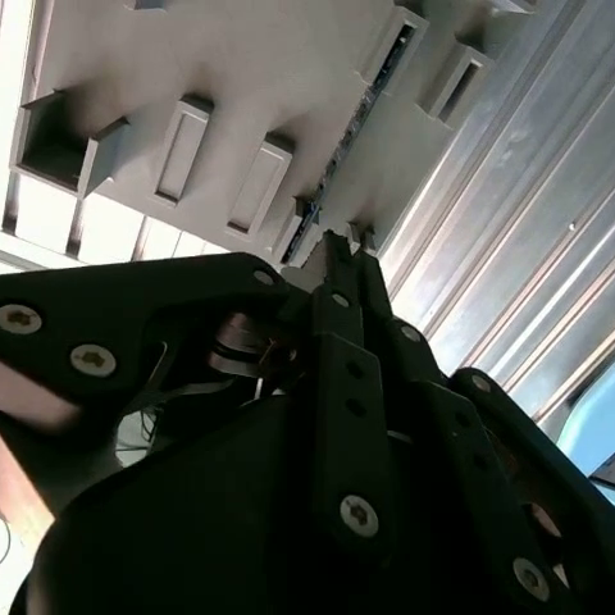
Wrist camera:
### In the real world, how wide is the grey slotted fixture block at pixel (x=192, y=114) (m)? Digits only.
0.017

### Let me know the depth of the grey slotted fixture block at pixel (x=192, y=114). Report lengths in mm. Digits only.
256

